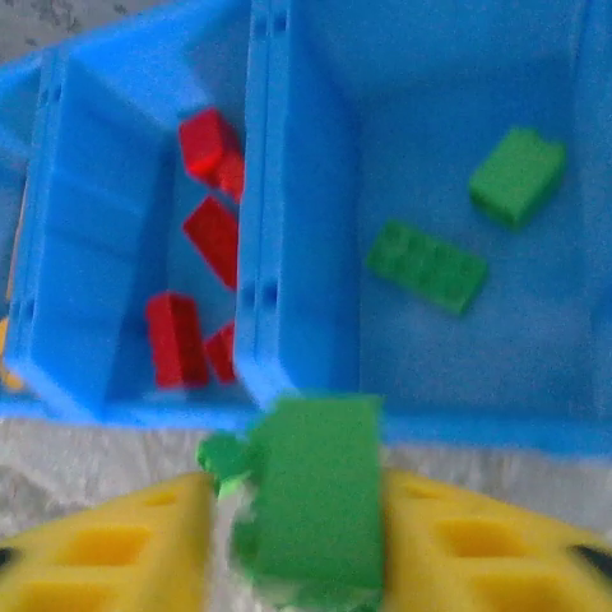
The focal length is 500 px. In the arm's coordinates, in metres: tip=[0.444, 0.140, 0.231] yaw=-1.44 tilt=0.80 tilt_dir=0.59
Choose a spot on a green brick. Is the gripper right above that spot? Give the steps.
Green brick: pixel (306, 541)
Going straight down, the gripper lands at: (293, 495)
Offset right in the image ≈ 0.009 m
Offset up in the image ≈ -0.004 m
Image right, in the arm's axes = (cos(yaw), sin(yaw)) = (cos(-1.44), sin(-1.44)) = (0.130, -0.991)
Image up, in the arm's axes = (-sin(yaw), cos(yaw)) = (0.991, 0.130)
Move = offset right × image right + offset up × image up = 0.009 × (0.130, -0.991) + (-0.004) × (0.991, 0.130) = (-0.003, -0.009) m
New position = tip + move = (0.444, 0.140) + (-0.003, -0.009) = (0.441, 0.131) m
Length of the move = √((-0.003)² + (-0.009)²) = 0.009 m
Lined up (within 0.02 m)? 0.009 < 0.02, so yes
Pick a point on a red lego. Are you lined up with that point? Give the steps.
Red lego: pixel (179, 360)
Going straight down, the gripper lands at: (293, 495)
Offset right in the image ≈ -0.160 m
Offset up in the image ≈ 0.061 m
Image right, in the arm's axes = (cos(yaw), sin(yaw)) = (cos(-1.44), sin(-1.44)) = (0.130, -0.991)
Image up, in the arm's axes = (-sin(yaw), cos(yaw)) = (0.991, 0.130)
Move = offset right × image right + offset up × image up = -0.160 × (0.130, -0.991) + 0.061 × (0.991, 0.130) = (0.040, 0.166) m
New position = tip + move = (0.444, 0.140) + (0.040, 0.166) = (0.484, 0.306) m
Length of the move = √(0.040² + 0.166²) = 0.171 m
Lined up (within 0.02 m)? 0.171 ≥ 0.02, so no
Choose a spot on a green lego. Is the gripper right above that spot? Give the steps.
Green lego: pixel (522, 172)
Going straight down, the gripper lands at: (293, 495)
Offset right in the image ≈ 0.055 m
Offset up in the image ≈ 0.140 m
Image right, in the arm's axes = (cos(yaw), sin(yaw)) = (cos(-1.44), sin(-1.44)) = (0.130, -0.991)
Image up, in the arm's axes = (-sin(yaw), cos(yaw)) = (0.991, 0.130)
Move = offset right × image right + offset up × image up = 0.055 × (0.130, -0.991) + 0.140 × (0.991, 0.130) = (0.146, -0.036) m
New position = tip + move = (0.444, 0.140) + (0.146, -0.036) = (0.590, 0.104) m
Length of the move = √(0.146² + (-0.036)²) = 0.150 m
Lined up (within 0.02 m)? 0.150 ≥ 0.02, so no
